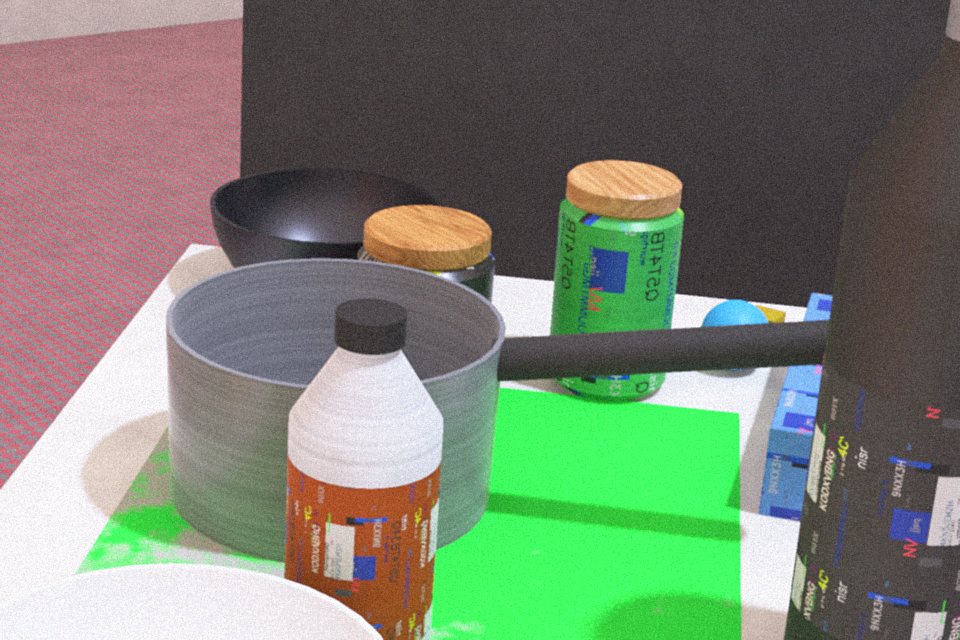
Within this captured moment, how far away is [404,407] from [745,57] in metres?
0.695

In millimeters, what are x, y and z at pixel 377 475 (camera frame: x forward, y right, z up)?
(803, -42, -64)

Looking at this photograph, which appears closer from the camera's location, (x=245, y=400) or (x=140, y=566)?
(x=140, y=566)

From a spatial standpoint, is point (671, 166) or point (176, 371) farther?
point (671, 166)

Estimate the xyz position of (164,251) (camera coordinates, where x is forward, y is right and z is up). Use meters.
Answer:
(3.092, -0.502, 0.109)

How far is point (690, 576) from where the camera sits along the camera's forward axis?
3.113 feet

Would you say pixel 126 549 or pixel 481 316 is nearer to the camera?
pixel 126 549

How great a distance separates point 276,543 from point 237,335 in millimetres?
150

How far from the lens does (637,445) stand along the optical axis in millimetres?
1080

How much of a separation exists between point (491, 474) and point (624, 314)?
13.4cm

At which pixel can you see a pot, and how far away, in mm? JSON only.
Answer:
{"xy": [442, 338], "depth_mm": 1044}

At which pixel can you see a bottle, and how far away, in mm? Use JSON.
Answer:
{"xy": [366, 476], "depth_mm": 802}

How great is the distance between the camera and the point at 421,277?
3.419 feet

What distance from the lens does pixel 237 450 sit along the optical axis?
0.921m

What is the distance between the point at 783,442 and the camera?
3.264ft

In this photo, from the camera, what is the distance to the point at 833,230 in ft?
4.804

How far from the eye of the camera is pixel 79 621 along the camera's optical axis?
0.799 metres

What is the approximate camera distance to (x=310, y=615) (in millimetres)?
799

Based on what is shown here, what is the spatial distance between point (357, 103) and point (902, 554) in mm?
769
